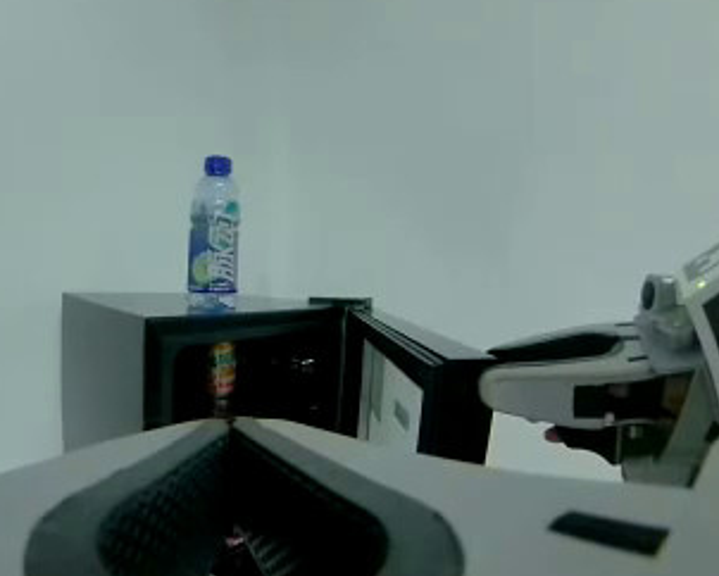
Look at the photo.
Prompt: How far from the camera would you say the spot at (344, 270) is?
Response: The spot at (344, 270) sits about 98.3 cm away.

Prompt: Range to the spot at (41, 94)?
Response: Around 39.7 cm.

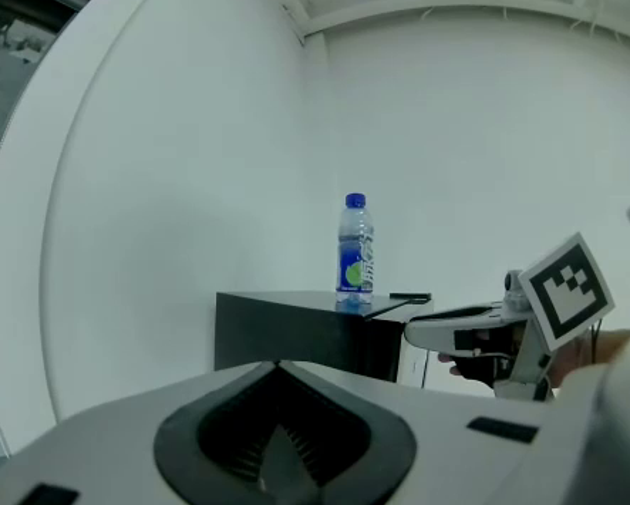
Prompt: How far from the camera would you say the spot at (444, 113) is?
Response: The spot at (444, 113) sits about 88.4 cm away.

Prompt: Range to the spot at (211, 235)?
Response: Around 46.6 cm.

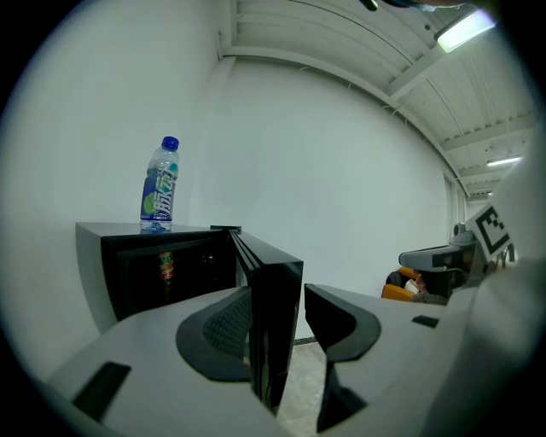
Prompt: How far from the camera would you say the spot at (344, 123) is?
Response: The spot at (344, 123) sits about 92.8 cm away.

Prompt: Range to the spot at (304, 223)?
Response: Around 85.3 cm.

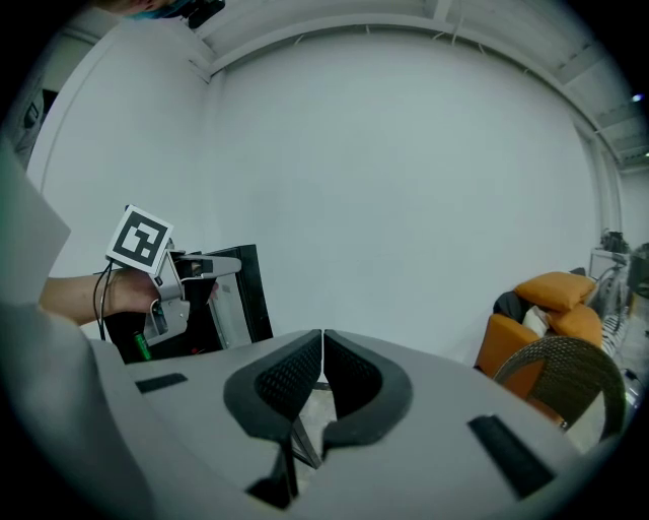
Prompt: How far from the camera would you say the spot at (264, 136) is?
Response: The spot at (264, 136) sits about 72.6 cm away.

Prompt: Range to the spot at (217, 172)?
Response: Around 79.9 cm.

